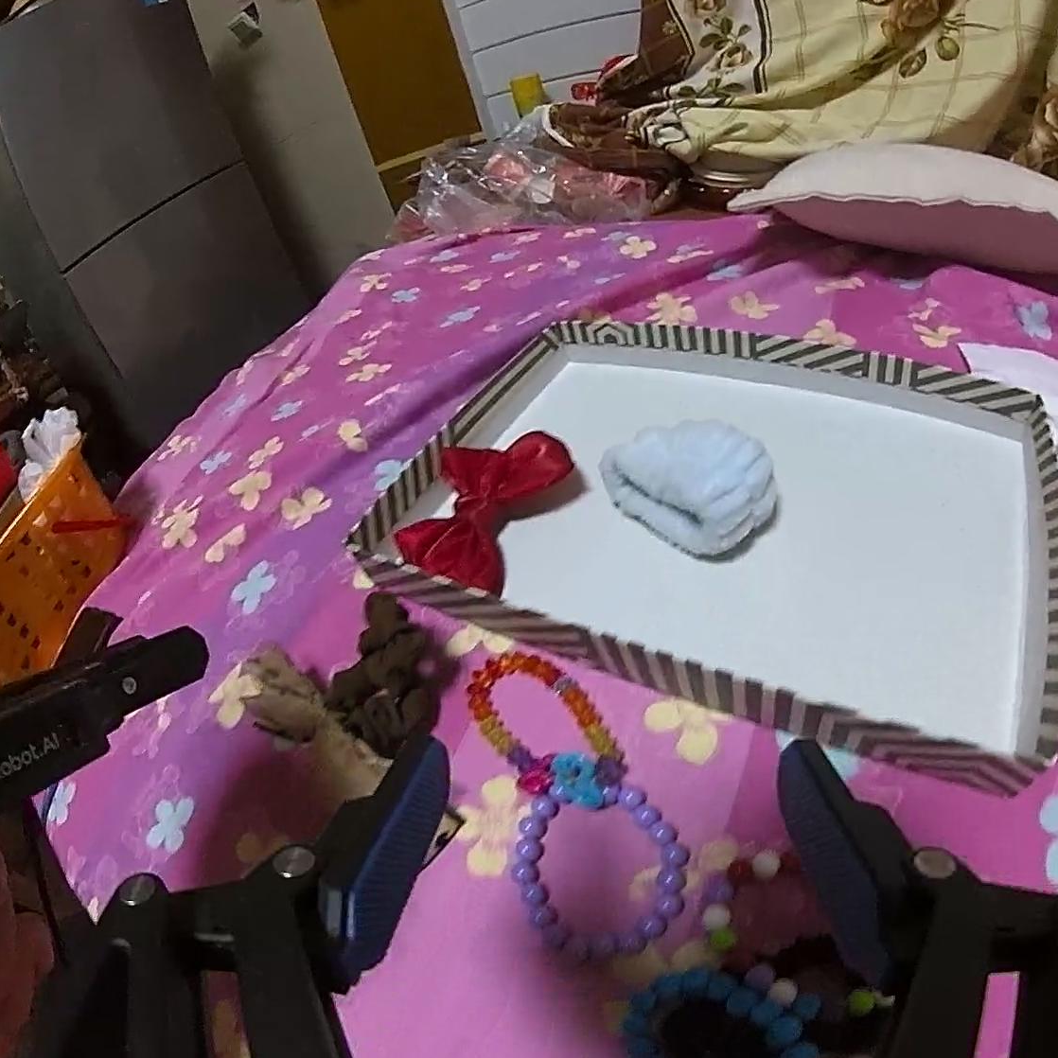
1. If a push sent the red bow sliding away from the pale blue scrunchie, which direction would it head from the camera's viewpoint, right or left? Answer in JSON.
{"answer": "left"}
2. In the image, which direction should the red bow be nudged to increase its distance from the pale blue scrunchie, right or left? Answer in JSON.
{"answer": "left"}
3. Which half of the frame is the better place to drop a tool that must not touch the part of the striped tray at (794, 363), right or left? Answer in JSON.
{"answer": "left"}
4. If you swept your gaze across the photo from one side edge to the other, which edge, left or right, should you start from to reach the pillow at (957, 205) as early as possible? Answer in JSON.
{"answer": "right"}
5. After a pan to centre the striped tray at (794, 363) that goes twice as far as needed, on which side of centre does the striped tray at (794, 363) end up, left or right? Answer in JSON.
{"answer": "left"}
